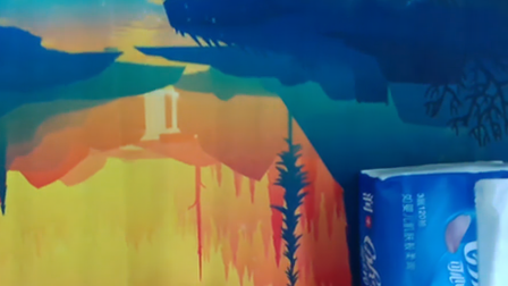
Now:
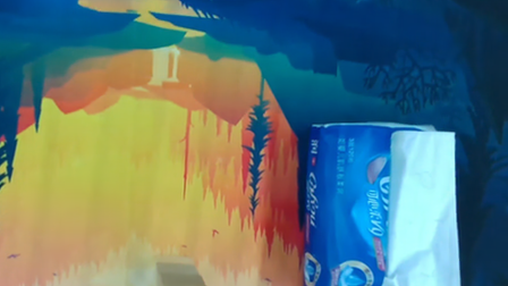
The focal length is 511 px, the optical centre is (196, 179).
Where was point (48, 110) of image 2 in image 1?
[15, 186]
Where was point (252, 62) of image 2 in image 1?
[274, 98]
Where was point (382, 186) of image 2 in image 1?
[468, 255]
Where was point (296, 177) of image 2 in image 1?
[345, 240]
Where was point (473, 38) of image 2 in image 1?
out of view
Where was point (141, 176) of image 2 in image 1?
[142, 257]
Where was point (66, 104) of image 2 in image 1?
[37, 176]
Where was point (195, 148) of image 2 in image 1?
[209, 214]
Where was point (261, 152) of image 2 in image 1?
[296, 212]
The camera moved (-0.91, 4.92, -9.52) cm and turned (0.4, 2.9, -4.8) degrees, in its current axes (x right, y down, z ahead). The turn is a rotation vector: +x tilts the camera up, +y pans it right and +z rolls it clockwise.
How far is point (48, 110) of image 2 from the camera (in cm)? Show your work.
Same point in image 1: (15, 186)
Lens distortion: small
Corrected for the turn = (15, 186) rotated by (-0.4, -2.9, 4.8) degrees = (-15, 173)
Shift in x = -15 - 48 = -63 px
Pixels from centre = -15 - 196 = -211 px
Depth = (focal length * move right - pixels from centre * move ahead) / shift = (511 * (-0.91) - (-211) * (-9.52)) / (-63) = (-465.01 - 2008.72) / (-63) = -2473.73 / (-63) = 39.3 cm
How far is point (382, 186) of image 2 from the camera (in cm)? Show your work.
Same point in image 1: (468, 255)
Lens distortion: small
Corrected for the turn = (468, 255) rotated by (-0.4, -2.9, 4.8) degrees = (429, 278)
Shift in y = 278 - 186 = 92 px
Pixels from centre = 278 - 179 = 99 px
Depth = (focal length * move down - pixels from centre * move ahead) / shift = (511 * 4.92 - 99 * (-9.52)) / 92 = (2514.12 - (-942.48)) / 92 = 3456.6 / 92 = 37.6 cm
